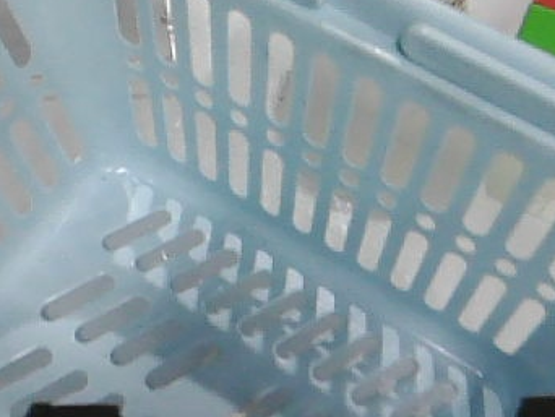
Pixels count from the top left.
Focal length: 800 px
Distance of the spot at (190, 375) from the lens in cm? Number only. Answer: 38.4
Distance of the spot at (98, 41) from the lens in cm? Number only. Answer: 35.9
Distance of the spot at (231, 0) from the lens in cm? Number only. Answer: 29.6
